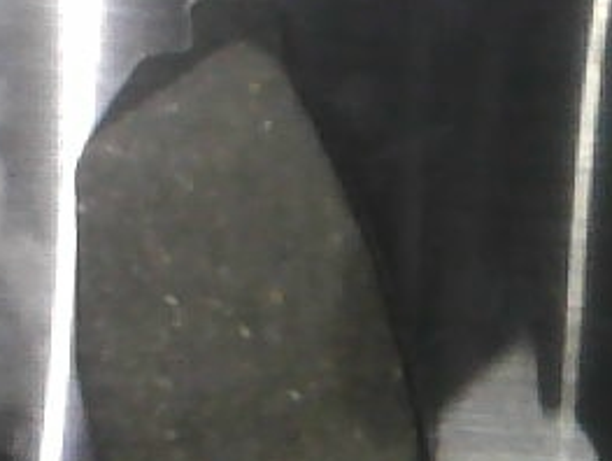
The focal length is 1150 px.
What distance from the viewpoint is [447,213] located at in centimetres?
13.2

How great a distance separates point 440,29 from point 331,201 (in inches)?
0.96

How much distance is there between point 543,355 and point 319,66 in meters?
0.042

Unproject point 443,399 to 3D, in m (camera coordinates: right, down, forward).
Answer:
(0.016, 0.019, 0.130)

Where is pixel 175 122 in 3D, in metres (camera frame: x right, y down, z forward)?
(-0.015, -0.012, 0.128)

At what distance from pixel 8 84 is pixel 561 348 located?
0.228ft

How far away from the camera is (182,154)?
128mm

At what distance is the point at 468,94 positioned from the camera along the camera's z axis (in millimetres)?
133

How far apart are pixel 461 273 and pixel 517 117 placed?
0.76 inches

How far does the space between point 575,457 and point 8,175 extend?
0.071m

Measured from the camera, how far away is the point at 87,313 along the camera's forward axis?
0.128m

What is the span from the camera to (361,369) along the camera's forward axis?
125 mm

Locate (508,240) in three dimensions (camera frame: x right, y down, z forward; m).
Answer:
(0.023, 0.001, 0.132)

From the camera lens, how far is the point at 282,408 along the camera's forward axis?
0.126 metres

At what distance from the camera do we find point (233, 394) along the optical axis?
126 millimetres

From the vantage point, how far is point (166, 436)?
126mm

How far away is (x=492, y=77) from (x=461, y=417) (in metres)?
0.039

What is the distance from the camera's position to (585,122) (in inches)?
5.20
